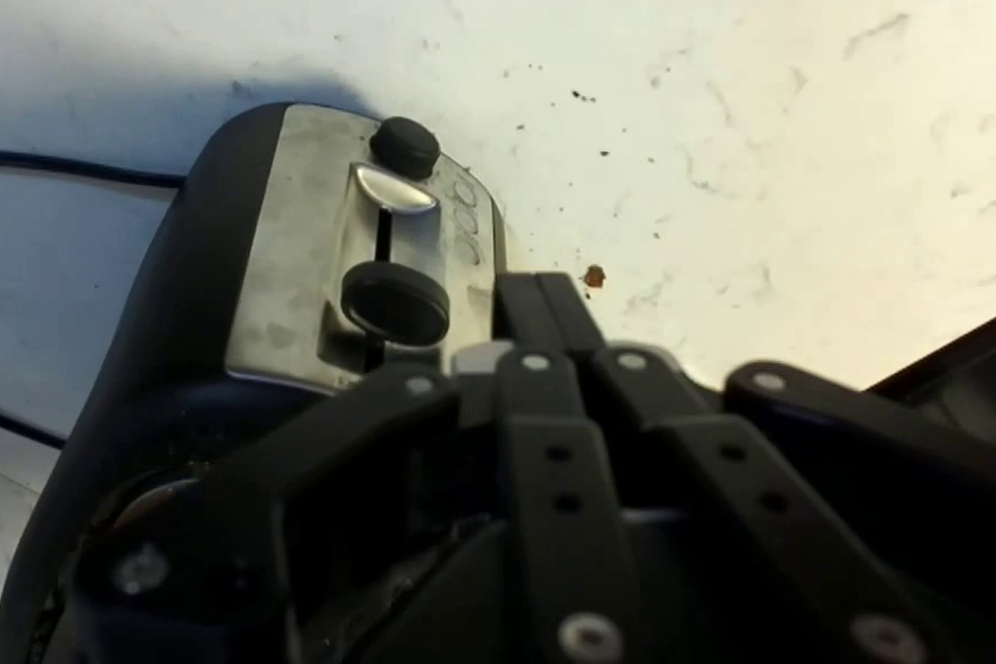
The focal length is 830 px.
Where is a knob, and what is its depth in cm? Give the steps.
Position in the image: (404, 146)
Opposite edges: (374, 133), (436, 162)
Size in the image = √((436 − 374)² + (162 − 133)²) = 68 px
Real size ≈ 2.8 cm
Distance = focal length × real size ÷ size in the image = 830 × 2.8 ÷ 68 = 34.2 cm
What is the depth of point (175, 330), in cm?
25.5
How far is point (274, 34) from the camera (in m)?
0.36
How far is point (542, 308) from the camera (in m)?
0.15
